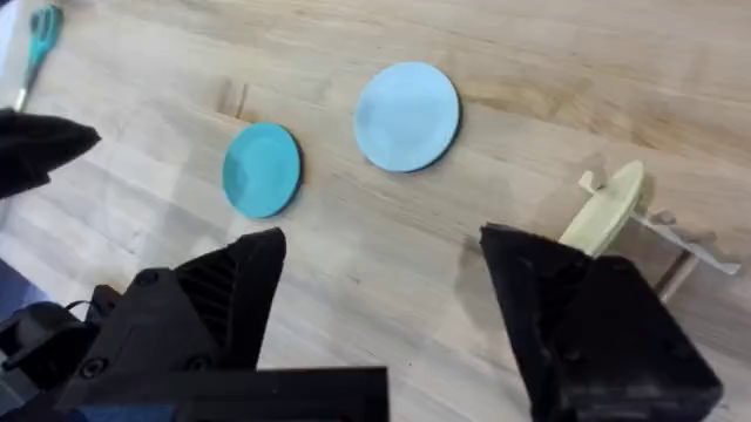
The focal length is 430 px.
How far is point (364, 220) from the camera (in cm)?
45.8
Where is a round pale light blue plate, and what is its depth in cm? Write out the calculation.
Position in the image: (407, 106)
Edge pixels: (407, 62), (407, 171)
Size in pixels = 171 - 62 = 109 px
True size ≈ 11.4 cm
Depth = focal length * true size / size in pixels = 430 * 11.4 / 109 = 45.0 cm
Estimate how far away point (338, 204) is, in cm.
47.3
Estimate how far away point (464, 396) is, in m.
0.401
